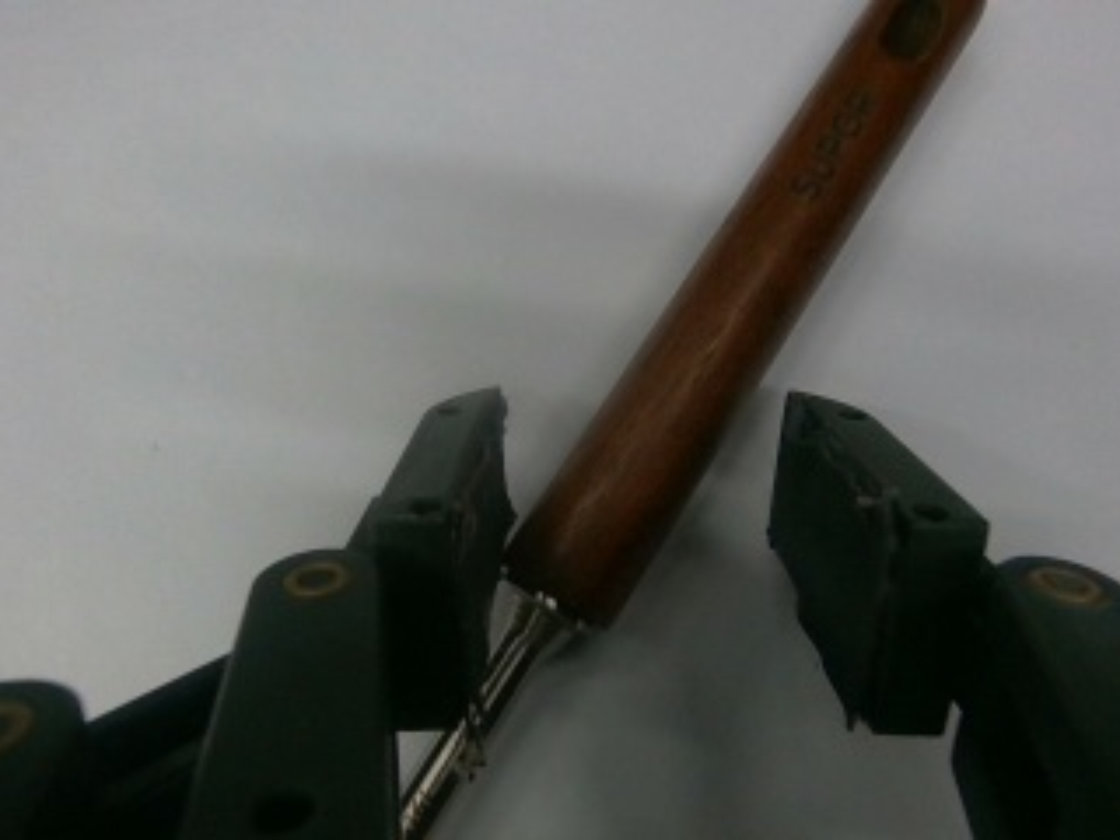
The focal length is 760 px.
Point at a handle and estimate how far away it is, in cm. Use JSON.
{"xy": [596, 530], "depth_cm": 9.9}
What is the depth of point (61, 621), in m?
0.11
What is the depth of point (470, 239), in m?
0.13
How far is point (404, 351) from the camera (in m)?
0.12
